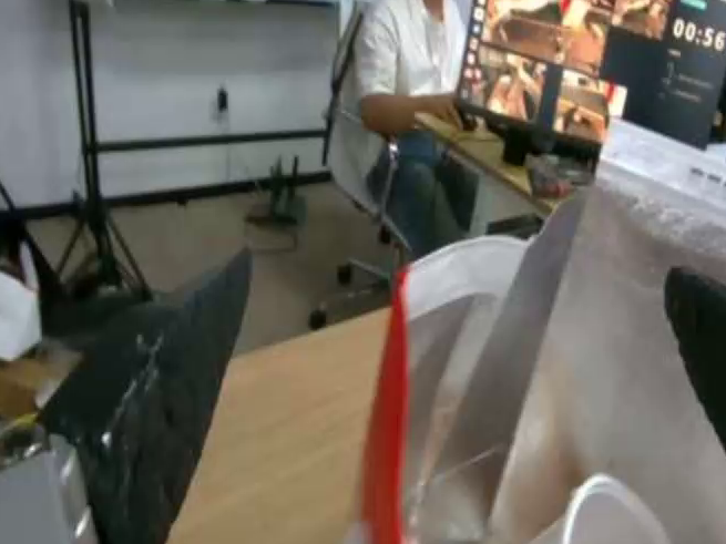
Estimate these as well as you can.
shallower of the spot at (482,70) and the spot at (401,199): The spot at (482,70).
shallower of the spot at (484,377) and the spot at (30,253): The spot at (484,377).
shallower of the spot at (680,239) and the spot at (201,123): The spot at (680,239).
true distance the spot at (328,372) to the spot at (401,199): 1.30 m.
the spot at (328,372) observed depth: 0.69 m.
